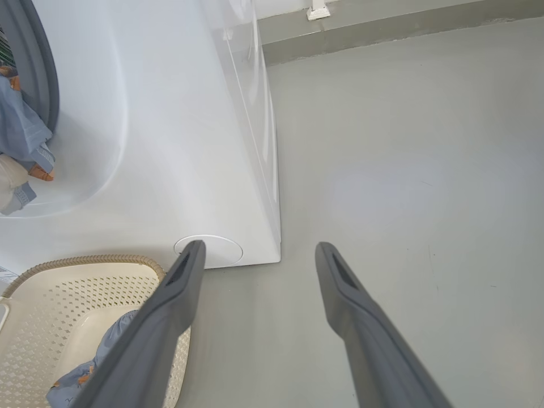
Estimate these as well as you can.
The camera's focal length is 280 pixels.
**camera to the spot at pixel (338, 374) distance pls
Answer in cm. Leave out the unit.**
36

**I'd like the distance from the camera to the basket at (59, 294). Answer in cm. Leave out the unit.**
43

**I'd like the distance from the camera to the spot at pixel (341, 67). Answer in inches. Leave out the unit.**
33

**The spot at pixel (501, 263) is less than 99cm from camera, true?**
Yes

